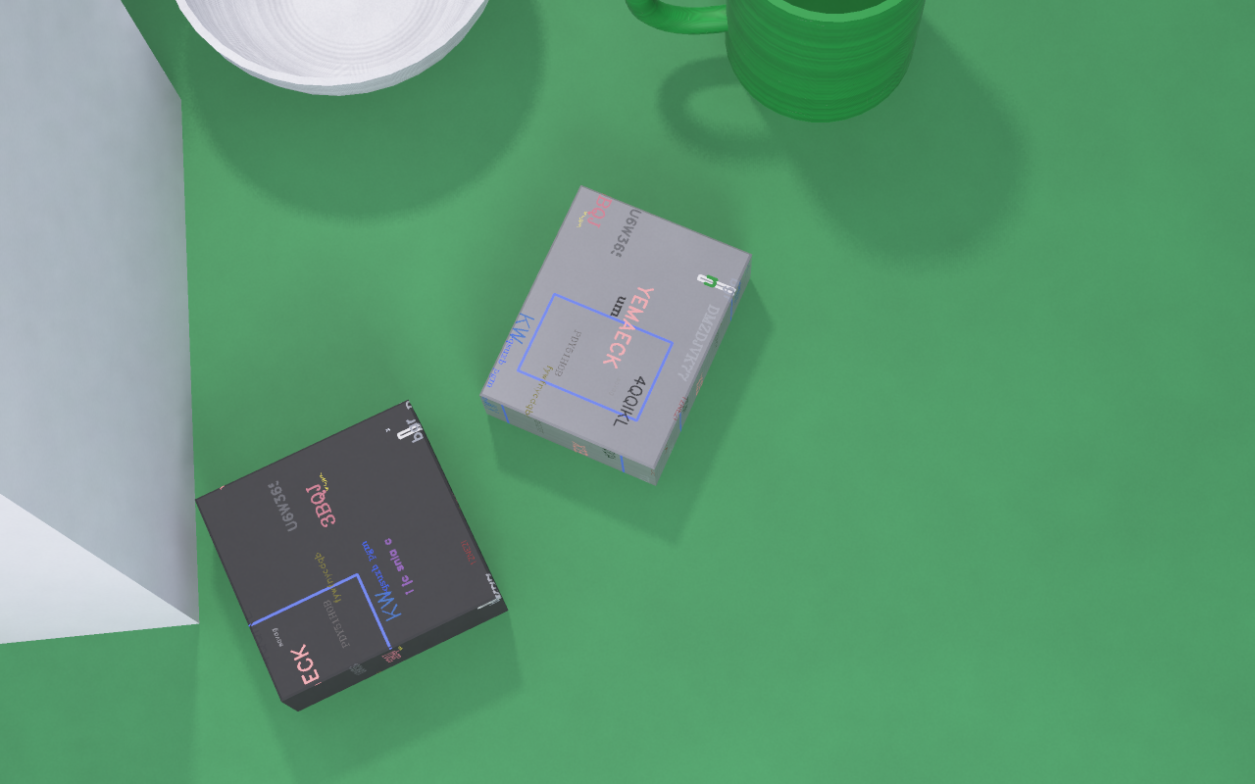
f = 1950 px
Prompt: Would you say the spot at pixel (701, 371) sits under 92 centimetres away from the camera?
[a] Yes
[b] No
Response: [a]

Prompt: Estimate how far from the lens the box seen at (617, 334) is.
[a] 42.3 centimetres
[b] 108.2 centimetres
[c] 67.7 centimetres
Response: [c]

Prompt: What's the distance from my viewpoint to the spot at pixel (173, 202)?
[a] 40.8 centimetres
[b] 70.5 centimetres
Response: [b]

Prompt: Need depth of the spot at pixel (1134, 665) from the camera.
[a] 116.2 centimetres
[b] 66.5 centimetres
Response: [b]

